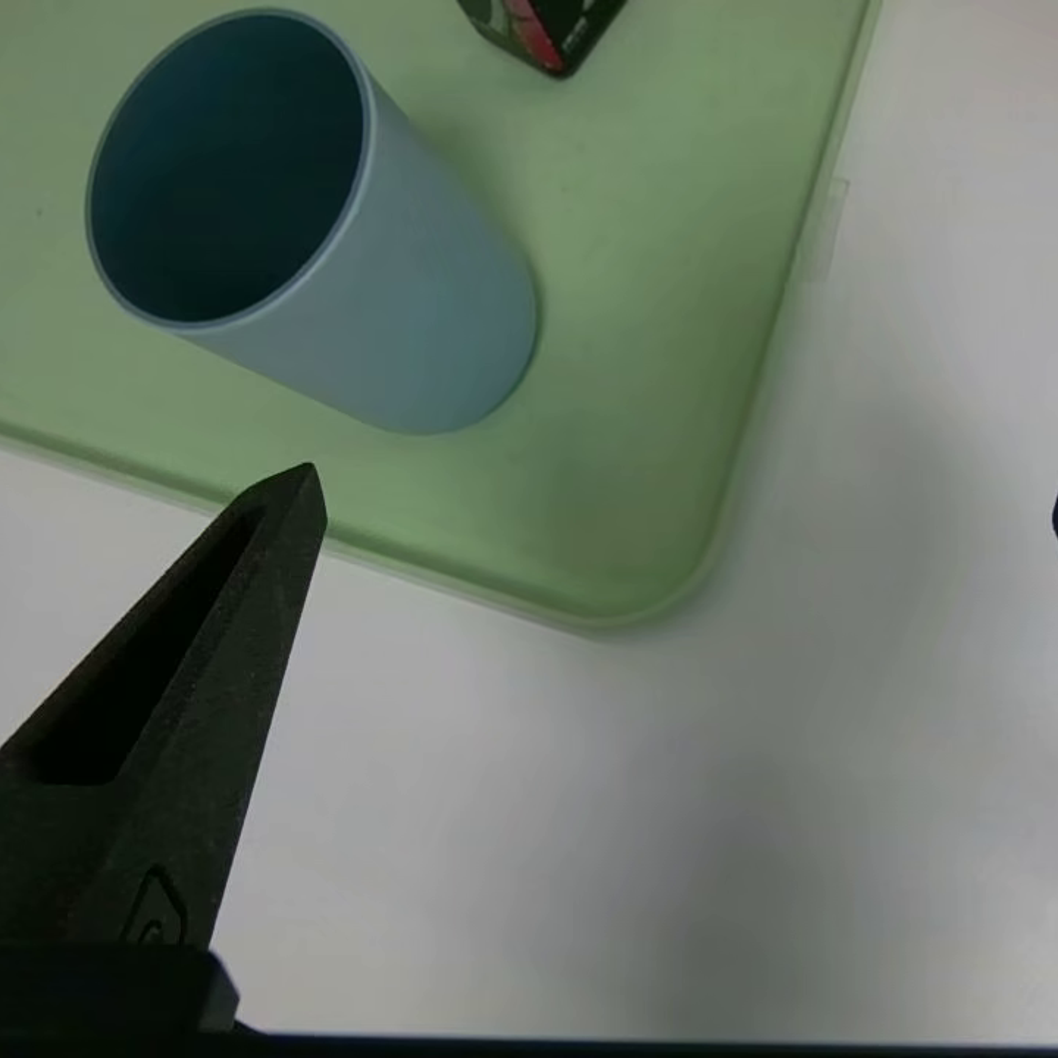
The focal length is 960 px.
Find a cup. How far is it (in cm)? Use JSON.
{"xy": [344, 225], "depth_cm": 18.2}
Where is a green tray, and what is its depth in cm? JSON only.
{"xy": [638, 163], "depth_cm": 28.4}
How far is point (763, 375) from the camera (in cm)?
26.1
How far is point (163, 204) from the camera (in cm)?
22.1
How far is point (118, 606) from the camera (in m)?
0.321
